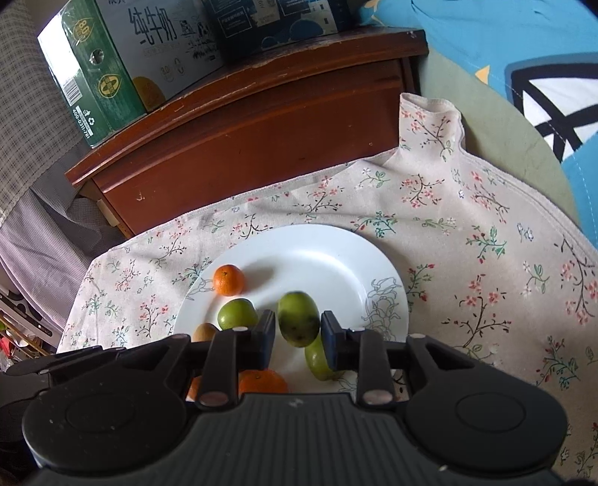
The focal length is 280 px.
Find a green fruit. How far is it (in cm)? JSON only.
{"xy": [298, 311], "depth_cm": 13.6}
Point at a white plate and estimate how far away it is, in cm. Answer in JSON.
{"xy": [350, 279], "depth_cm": 23.1}
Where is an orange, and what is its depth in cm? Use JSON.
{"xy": [229, 280], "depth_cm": 24.4}
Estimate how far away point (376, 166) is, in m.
0.308
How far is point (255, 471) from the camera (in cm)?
3.6
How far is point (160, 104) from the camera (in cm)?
26.9
